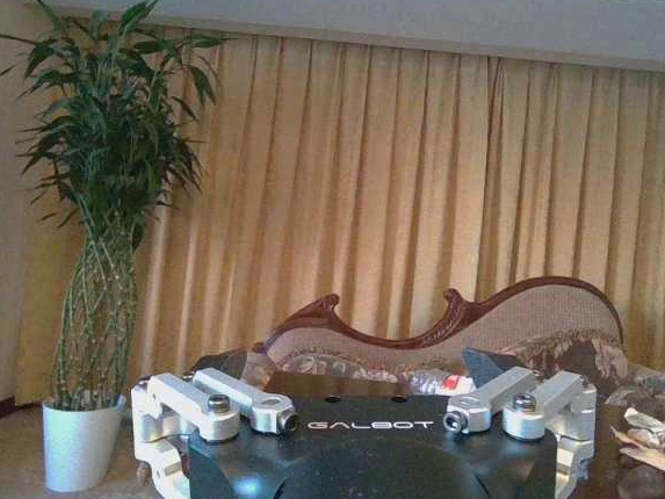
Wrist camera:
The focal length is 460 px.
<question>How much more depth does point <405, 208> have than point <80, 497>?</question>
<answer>roughly 83 centimeters</answer>
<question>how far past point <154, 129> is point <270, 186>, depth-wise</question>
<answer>roughly 84 centimeters</answer>
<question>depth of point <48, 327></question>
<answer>roughly 266 centimeters</answer>
